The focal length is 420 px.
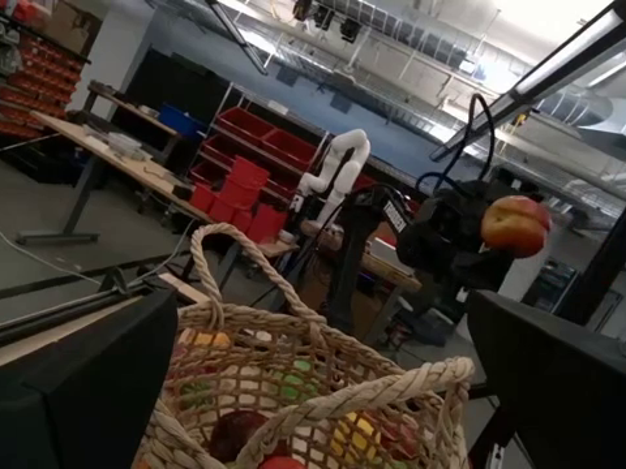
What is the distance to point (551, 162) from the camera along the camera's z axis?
4.085 metres

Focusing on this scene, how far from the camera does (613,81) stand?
3413mm

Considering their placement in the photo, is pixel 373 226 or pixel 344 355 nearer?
pixel 344 355

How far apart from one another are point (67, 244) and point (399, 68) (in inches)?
132.53

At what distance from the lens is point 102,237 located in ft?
10.625

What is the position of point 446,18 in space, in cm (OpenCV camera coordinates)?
(110.8, -179.7, 357.2)

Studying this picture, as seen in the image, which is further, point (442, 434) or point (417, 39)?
point (417, 39)

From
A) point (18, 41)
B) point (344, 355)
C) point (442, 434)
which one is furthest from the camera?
point (18, 41)

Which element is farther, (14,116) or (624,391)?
(14,116)

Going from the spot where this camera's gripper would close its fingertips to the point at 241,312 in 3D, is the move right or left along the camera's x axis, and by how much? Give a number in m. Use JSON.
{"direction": "left", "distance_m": 0.080}

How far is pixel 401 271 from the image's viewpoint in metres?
2.380

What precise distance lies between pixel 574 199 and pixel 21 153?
5.405m

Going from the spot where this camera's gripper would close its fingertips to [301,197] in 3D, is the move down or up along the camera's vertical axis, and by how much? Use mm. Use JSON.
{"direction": "up", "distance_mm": 239}

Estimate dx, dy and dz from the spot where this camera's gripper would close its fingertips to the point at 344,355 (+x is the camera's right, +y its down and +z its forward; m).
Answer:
(0.029, 0.107, 0.338)

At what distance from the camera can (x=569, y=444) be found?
0.251ft

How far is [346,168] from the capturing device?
2.366 m

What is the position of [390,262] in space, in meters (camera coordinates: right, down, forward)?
(0.439, 0.161, 2.438)

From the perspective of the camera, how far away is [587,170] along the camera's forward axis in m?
4.004

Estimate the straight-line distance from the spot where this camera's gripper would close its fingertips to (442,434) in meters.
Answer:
0.285

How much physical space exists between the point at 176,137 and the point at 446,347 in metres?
3.116

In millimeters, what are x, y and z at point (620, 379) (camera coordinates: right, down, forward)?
(47, 22, 66)

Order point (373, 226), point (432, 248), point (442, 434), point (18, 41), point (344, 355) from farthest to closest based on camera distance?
point (18, 41) → point (373, 226) → point (432, 248) → point (344, 355) → point (442, 434)

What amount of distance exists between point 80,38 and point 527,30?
3.742 metres

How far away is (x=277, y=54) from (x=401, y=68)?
5.050ft

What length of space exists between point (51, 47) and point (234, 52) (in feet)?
6.573

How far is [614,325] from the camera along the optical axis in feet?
15.387

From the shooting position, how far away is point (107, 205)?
4.031 metres
